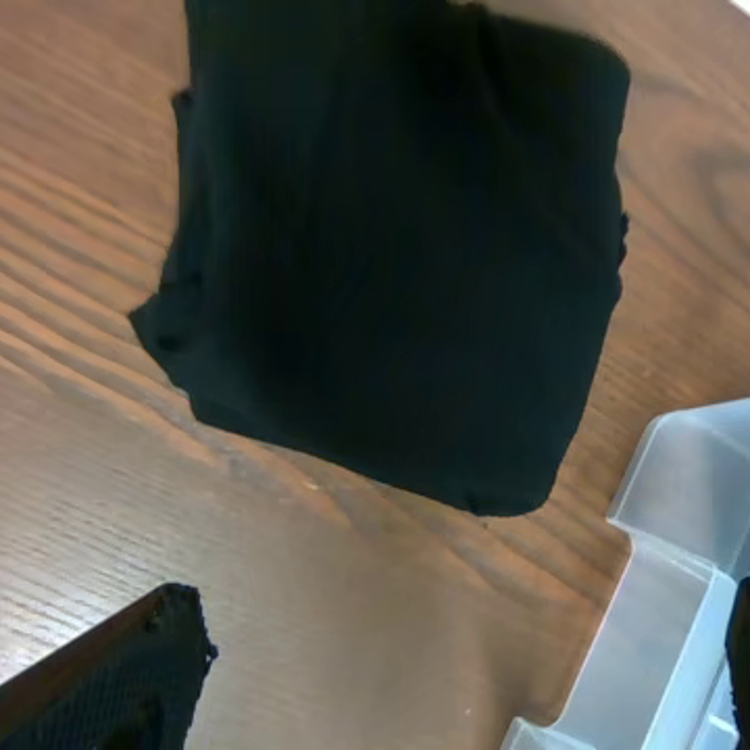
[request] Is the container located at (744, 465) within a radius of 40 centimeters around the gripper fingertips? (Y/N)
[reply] Y
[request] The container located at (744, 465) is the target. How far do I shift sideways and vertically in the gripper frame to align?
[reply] 11.2 centimeters right; 7.1 centimeters down
